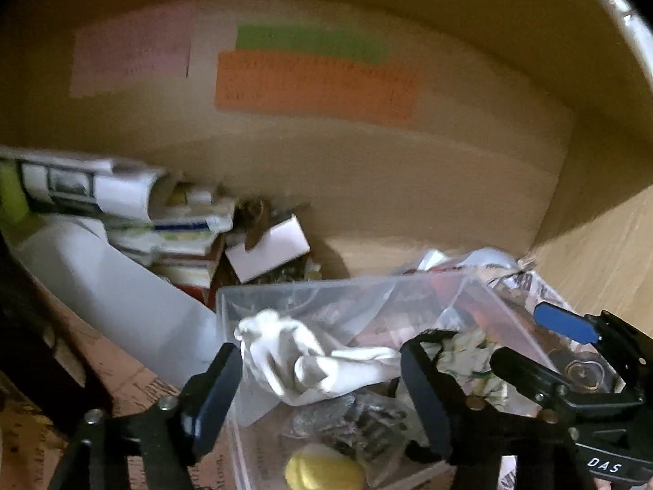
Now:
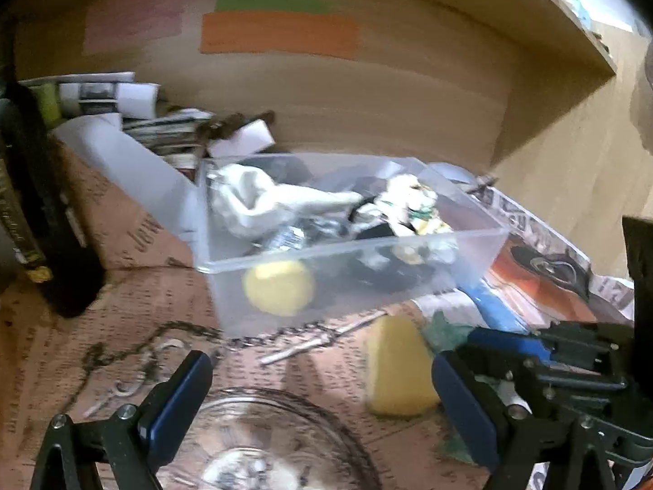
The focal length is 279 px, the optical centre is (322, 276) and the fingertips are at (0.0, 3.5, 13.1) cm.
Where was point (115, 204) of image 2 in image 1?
[113, 353]
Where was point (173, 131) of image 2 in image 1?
[181, 249]
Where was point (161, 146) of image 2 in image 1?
[165, 259]
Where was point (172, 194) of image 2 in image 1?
[184, 327]
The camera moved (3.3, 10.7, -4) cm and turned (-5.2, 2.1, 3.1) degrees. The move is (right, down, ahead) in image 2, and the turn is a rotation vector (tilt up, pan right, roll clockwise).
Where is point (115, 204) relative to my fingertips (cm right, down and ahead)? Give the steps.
In image 1: (113, 353)
Lens distortion: too large to triangulate
Depth by eye ≈ 18.0 cm
Right of the camera ≈ -17.4 cm
Down from the camera ≈ -6.0 cm
From the fingertips = (right, down, depth) − fingertips = (-17.4, -6.0, 18.0) − (0.0, 3.5, 13.1) = (-17.4, -9.5, 4.9) cm
Between the fingers? no
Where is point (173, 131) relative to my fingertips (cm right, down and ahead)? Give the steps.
In image 1: (181, 249)
Lens distortion: too large to triangulate
Depth by eye ≈ 20.9 cm
Right of the camera ≈ -14.0 cm
Down from the camera ≈ -13.6 cm
From the fingertips = (right, down, depth) − fingertips = (-14.0, -13.6, 20.9) − (0.0, 3.5, 13.1) = (-14.0, -17.1, 7.8) cm
Between the fingers? no
